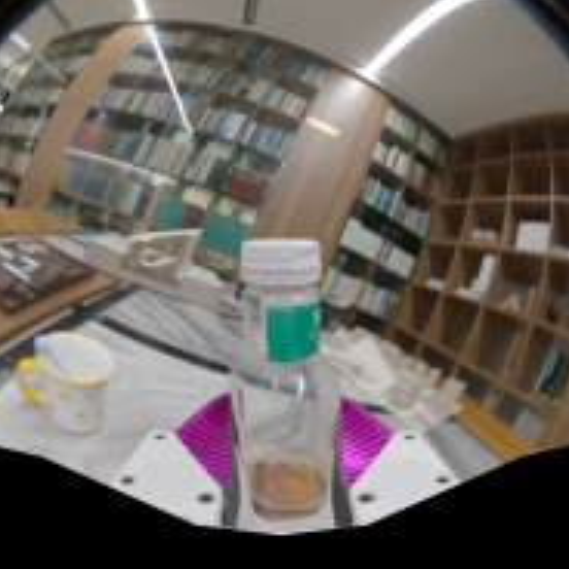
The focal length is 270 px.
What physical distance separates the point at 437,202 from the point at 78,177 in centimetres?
388.7

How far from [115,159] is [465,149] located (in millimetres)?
3974

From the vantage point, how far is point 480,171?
209.1 centimetres

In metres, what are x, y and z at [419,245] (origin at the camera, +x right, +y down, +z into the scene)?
(1.615, -0.471, 2.946)

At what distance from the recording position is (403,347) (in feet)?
8.897

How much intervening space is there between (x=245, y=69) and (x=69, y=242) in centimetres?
245.7

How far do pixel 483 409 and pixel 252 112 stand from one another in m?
3.155

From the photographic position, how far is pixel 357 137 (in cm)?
237.0

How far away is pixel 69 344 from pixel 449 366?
9.258 feet

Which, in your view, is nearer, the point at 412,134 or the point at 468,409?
the point at 468,409

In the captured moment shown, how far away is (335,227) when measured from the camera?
2446 millimetres

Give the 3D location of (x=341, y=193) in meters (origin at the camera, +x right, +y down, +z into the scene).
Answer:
(0.540, -0.862, 2.415)

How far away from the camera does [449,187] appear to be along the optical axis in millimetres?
2540

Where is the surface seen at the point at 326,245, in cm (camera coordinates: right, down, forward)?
(38.3, -35.6, 245.1)

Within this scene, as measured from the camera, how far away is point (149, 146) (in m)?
2.088

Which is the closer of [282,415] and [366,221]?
[282,415]

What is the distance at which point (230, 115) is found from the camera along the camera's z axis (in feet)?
7.101

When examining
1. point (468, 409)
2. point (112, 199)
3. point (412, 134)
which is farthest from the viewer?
point (412, 134)

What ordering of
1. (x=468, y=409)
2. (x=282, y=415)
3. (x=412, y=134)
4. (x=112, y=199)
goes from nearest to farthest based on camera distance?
(x=282, y=415) < (x=468, y=409) < (x=112, y=199) < (x=412, y=134)

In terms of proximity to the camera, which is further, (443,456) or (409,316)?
(409,316)

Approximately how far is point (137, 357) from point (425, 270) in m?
2.874

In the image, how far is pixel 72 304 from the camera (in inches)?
18.29

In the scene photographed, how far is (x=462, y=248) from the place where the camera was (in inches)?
83.73
